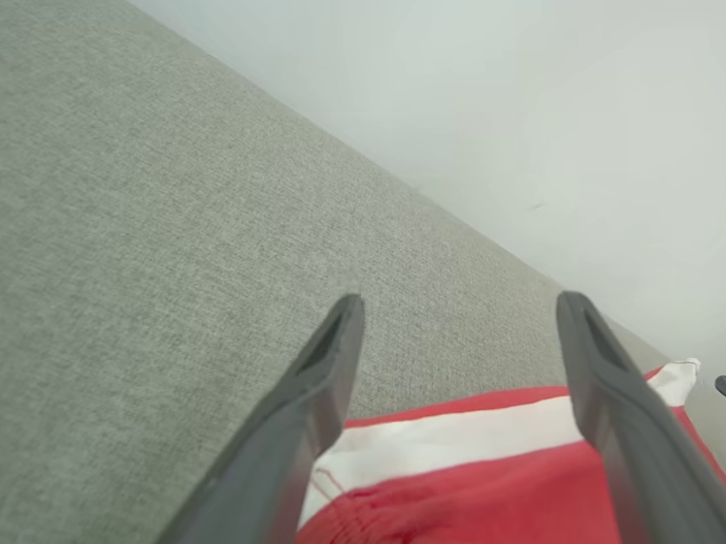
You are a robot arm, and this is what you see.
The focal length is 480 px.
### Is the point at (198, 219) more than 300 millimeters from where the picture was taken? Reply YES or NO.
NO.

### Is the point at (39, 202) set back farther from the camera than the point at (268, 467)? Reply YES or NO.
YES.

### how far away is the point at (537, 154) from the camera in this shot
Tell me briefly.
Around 472 millimeters.

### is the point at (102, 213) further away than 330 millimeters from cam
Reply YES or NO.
NO.

